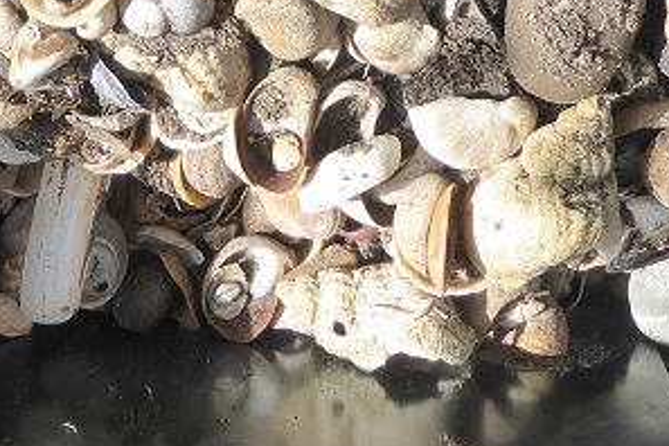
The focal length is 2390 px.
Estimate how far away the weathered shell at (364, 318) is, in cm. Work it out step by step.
Edges: (274, 329), (463, 320)
True size ≈ 7.6 cm
Apparent size = sqrt((463 - 274)^2 + (329 - 320)^2) = 189 px
Depth = focal length * true size / apparent size = 2390 * 7.6 / 189 = 96.1 cm
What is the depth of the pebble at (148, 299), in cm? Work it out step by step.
Edges: (139, 255), (139, 333)
True size ≈ 3.2 cm
Apparent size = 333 - 255 = 78 px
Depth = focal length * true size / apparent size = 2390 * 3.2 / 78 = 98.1 cm
